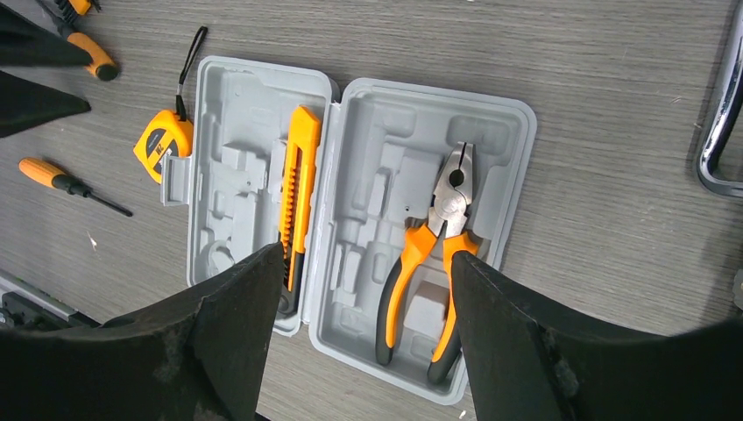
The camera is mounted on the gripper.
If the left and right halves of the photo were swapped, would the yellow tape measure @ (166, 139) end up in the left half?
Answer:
No
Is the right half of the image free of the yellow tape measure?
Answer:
Yes
